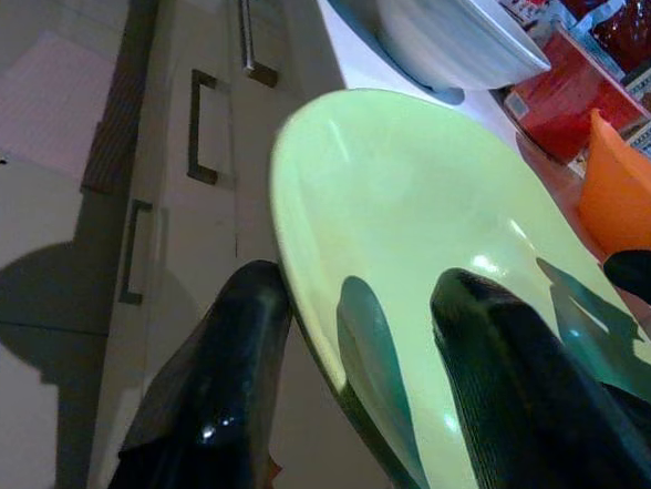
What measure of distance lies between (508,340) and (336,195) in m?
0.081

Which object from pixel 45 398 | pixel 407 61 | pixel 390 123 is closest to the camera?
pixel 390 123

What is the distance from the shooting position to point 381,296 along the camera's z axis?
0.137 metres

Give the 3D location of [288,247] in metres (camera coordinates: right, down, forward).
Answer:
(-0.008, 0.001, 0.091)

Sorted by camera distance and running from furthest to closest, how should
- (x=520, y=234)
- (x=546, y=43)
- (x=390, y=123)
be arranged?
(x=546, y=43) → (x=520, y=234) → (x=390, y=123)

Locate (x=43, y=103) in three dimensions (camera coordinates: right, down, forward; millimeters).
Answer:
(-680, -339, 1061)

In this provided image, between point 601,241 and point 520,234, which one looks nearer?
point 520,234

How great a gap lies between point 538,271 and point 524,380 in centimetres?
16.8

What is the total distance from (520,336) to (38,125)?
3.964 feet

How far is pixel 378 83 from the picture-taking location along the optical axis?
0.916 ft

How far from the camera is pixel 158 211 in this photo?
675mm

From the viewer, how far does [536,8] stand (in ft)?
1.472

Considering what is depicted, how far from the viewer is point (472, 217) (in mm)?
204

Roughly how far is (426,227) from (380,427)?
11.2 centimetres

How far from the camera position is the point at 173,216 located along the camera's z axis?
1.963ft

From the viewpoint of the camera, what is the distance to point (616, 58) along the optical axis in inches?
19.68

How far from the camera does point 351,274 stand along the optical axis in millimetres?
130

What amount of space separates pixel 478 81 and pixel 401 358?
248 mm

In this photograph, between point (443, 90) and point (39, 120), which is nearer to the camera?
point (443, 90)

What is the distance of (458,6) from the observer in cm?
25.6

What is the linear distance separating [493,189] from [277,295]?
164mm

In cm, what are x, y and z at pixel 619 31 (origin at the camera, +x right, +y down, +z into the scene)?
(31.8, -23.1, 48.1)
